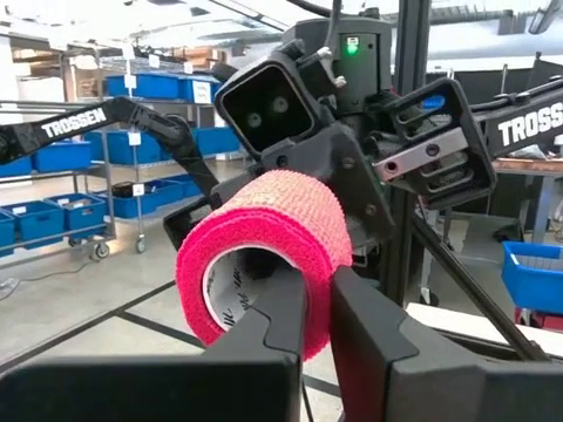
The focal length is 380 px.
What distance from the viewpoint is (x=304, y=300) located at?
0.263 feet

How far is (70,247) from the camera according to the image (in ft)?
10.632

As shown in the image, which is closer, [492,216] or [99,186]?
[492,216]

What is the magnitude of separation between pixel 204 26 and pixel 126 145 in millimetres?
2349

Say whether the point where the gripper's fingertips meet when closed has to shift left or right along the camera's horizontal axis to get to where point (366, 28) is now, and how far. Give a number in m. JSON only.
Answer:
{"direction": "right", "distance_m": 0.046}

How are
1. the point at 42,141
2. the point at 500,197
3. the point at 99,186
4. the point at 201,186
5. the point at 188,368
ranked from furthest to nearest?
1. the point at 99,186
2. the point at 500,197
3. the point at 201,186
4. the point at 42,141
5. the point at 188,368

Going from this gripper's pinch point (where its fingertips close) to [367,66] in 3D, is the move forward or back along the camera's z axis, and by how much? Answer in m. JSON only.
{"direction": "forward", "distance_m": 0.147}

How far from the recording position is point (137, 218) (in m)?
3.469

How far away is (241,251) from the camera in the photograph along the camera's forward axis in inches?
4.45

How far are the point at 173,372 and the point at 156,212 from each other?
13.167ft

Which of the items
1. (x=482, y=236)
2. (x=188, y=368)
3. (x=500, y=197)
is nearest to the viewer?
(x=188, y=368)

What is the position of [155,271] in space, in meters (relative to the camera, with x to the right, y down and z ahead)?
(-1.005, 0.482, 3.007)

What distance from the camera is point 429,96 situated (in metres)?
0.174

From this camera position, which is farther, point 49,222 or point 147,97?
point 147,97

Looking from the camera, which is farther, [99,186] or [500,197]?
[99,186]

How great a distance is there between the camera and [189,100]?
143.57 inches

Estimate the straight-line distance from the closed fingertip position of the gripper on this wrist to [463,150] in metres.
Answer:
0.108

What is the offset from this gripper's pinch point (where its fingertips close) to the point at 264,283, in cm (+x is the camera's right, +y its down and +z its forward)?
(-1.6, 0.3, 0.7)

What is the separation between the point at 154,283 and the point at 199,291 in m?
2.920

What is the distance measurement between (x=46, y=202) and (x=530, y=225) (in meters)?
3.708

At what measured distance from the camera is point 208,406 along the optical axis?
0.116 ft

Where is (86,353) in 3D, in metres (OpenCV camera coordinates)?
(-1.030, 0.752, 1.975)

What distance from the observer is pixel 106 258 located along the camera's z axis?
326.1cm

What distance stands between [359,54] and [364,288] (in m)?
0.209

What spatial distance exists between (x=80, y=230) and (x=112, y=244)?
0.355 metres

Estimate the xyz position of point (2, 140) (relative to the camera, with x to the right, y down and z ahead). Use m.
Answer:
(-0.384, -0.098, 0.517)

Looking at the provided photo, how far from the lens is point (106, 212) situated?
3311 millimetres
